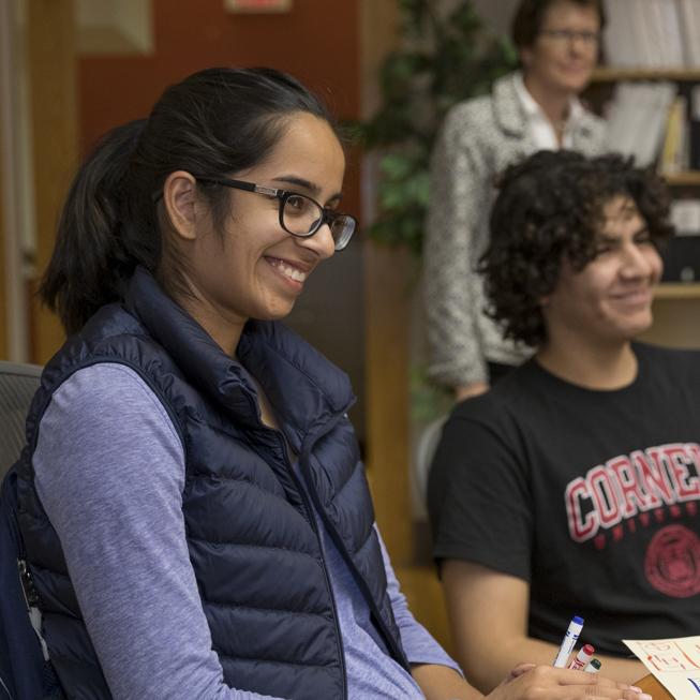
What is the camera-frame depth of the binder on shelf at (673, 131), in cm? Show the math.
Edges: (684, 98), (669, 176)
Actual size across the view ~ 27.0 cm
Size in pixels = sqrt((684 - 669)**2 + (176 - 98)**2) = 79 px
Focal length ~ 1100 px
Depth = focal length * actual size / size in pixels = 1100 * 27.0 / 79 = 375.9 cm
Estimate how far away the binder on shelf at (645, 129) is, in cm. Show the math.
Edges: (641, 83), (641, 166)
Actual size across the view ~ 27.7 cm
Size in pixels = 166 - 83 = 83 px
Depth = focal length * actual size / size in pixels = 1100 * 27.7 / 83 = 367.1 cm
